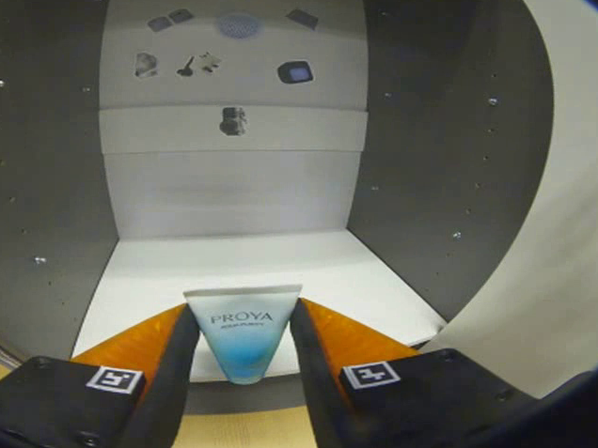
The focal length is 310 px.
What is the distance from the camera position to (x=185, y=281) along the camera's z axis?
34.6cm

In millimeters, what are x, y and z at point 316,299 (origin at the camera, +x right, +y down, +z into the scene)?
(23, 100, 351)

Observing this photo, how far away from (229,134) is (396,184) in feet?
0.767

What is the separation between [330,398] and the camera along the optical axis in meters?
0.076

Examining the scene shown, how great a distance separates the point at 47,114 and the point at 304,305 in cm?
27.7

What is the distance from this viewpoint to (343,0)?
34.4 cm

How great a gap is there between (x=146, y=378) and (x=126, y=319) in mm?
239

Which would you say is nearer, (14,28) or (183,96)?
(14,28)

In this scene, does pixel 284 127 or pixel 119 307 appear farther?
pixel 284 127

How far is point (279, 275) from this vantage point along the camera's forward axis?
38.5 centimetres

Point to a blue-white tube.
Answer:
(243,340)

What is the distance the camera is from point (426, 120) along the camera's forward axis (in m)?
0.308

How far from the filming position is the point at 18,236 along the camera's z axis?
0.156 meters

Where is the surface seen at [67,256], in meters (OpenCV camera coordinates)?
(-0.222, 0.042, 0.237)

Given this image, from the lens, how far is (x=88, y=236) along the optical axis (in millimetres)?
295

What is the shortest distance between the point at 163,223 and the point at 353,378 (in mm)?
405

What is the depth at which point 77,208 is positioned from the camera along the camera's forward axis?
0.880 feet
